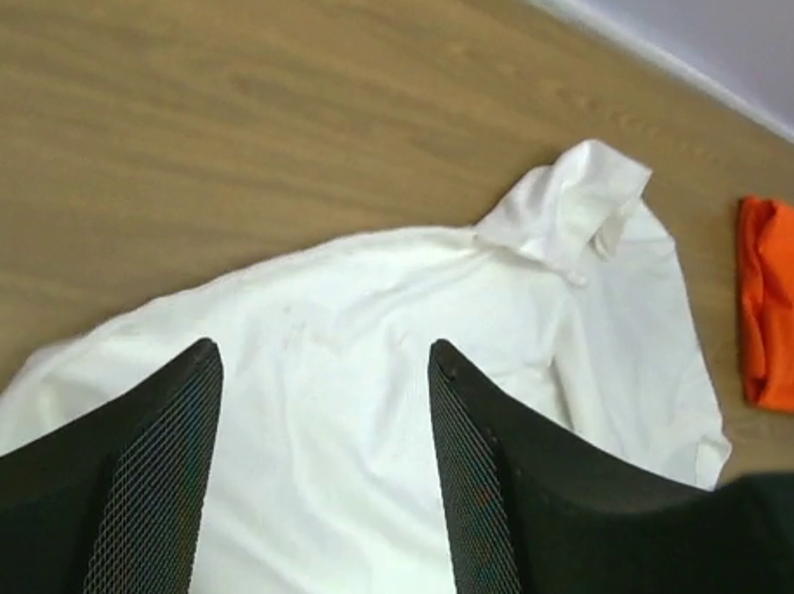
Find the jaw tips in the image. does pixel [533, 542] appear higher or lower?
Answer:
Lower.
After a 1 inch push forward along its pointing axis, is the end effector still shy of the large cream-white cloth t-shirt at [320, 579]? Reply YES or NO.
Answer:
NO.
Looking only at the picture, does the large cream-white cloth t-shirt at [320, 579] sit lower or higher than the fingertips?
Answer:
Lower.
